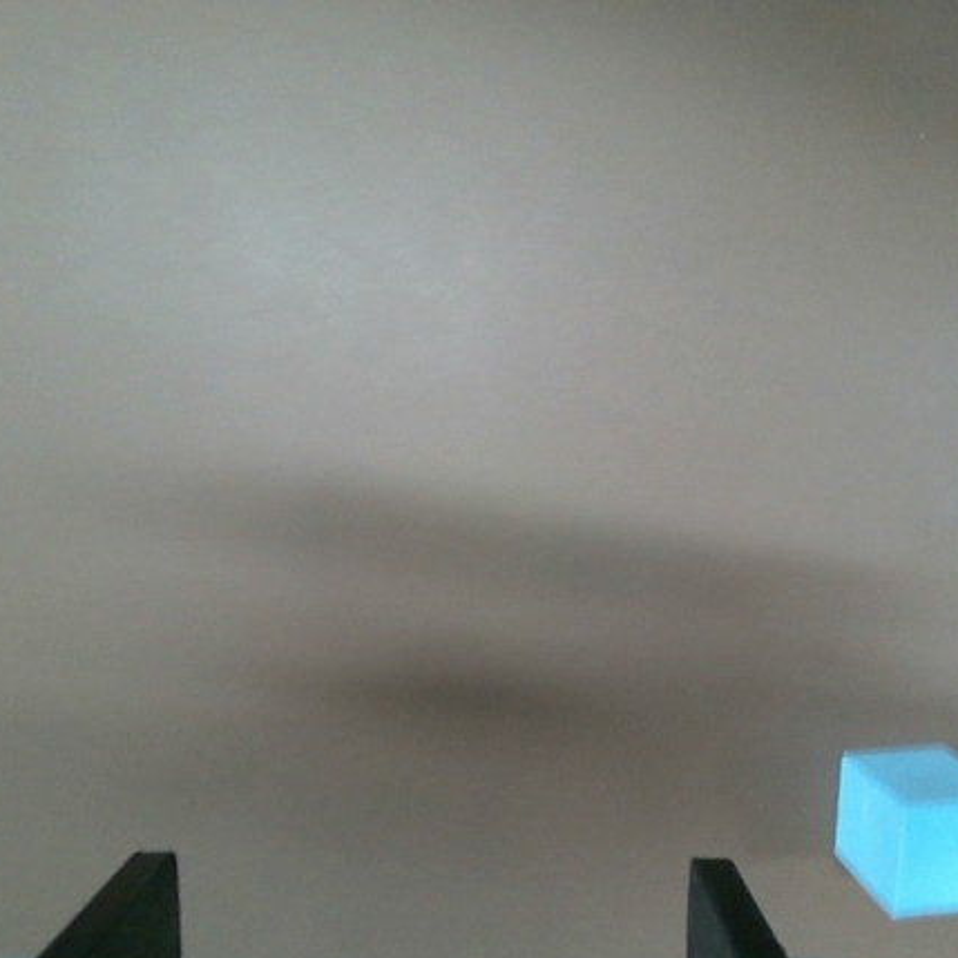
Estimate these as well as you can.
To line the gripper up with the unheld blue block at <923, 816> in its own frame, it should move 8.1 inches right and 3.2 inches down.
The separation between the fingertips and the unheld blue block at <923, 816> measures 12.3 inches.
